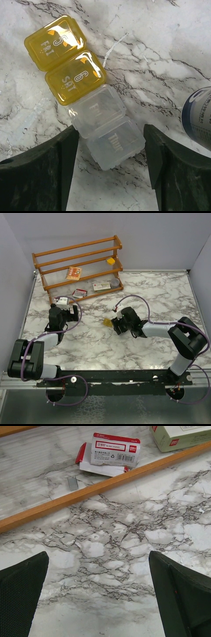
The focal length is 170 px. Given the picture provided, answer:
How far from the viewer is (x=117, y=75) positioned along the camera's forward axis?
0.492 ft

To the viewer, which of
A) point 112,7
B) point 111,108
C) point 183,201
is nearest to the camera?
point 183,201

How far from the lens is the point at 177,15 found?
143 millimetres

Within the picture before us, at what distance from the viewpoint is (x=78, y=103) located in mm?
130

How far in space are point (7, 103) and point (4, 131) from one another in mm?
25

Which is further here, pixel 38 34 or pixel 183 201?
pixel 38 34

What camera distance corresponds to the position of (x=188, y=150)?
0.281 feet

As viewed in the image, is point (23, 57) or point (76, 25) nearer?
point (76, 25)

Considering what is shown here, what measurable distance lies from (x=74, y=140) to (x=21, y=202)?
0.230 feet

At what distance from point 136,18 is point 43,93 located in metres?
0.103

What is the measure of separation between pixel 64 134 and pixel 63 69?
4.8 cm

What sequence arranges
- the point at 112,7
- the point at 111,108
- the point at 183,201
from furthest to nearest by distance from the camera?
the point at 112,7, the point at 111,108, the point at 183,201

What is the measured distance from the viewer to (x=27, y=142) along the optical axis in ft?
0.528

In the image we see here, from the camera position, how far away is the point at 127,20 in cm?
14.7

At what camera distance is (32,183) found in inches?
2.70

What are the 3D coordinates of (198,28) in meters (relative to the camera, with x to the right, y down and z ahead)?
(0.079, -0.065, 0.141)

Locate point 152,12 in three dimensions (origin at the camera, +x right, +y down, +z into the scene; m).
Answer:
(0.040, -0.079, 0.145)

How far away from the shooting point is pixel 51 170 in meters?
0.087

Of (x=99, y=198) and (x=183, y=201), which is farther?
(x=99, y=198)

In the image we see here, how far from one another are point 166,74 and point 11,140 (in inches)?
5.91

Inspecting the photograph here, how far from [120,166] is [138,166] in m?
0.016

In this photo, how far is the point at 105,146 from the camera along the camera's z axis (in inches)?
5.05

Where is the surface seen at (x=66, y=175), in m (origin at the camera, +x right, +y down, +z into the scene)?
(-0.025, 0.044, 0.110)
